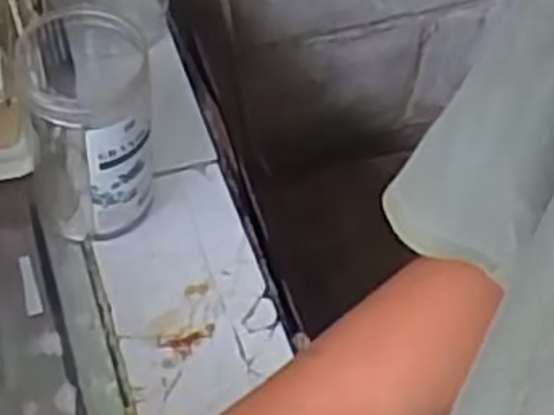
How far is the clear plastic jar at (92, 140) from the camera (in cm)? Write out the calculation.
Endpoints: (73, 9), (110, 239)
True span ≈ 17.0 cm
Span in pixels = √((110 - 73)² + (239 - 9)²) = 233 px
Focal length ≈ 920 px
Depth = focal length × true span / span in pixels = 920 × 17.0 / 233 = 67.1 cm
